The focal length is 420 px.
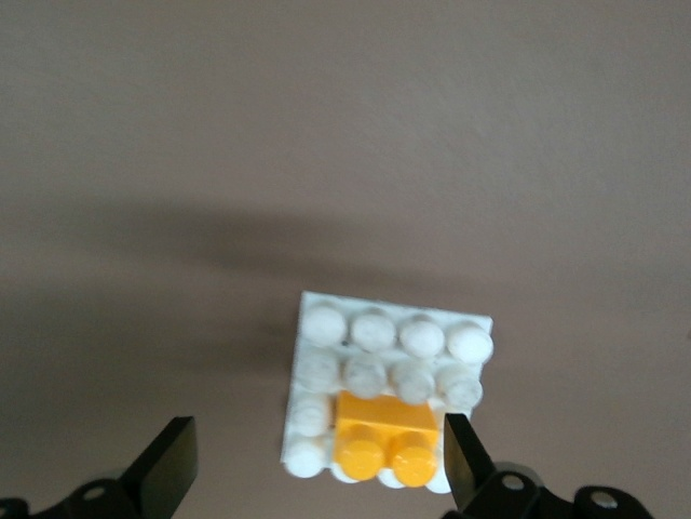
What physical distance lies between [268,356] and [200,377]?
50 millimetres

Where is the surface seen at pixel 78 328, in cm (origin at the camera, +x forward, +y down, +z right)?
(27.9, 4.3, -18.2)

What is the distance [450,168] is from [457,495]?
0.625 feet

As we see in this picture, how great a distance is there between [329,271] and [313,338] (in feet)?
0.146

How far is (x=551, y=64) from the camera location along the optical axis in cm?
25.2

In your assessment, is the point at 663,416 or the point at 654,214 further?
the point at 663,416

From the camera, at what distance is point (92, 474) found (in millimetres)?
302

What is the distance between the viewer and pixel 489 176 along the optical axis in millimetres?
265

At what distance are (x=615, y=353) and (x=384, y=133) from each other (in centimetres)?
22.2

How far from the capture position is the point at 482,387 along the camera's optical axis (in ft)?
0.974

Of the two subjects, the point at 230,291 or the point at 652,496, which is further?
the point at 652,496

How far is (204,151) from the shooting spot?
0.258m

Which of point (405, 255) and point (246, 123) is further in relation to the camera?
point (405, 255)

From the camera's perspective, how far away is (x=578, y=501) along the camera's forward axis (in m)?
0.097

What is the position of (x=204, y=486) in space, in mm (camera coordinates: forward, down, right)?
(306, 163, -106)

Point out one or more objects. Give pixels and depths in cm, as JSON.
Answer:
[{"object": "yellow block", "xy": [388, 434], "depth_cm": 25.3}]

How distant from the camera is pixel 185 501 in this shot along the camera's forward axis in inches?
12.14

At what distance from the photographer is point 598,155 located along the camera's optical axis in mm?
264
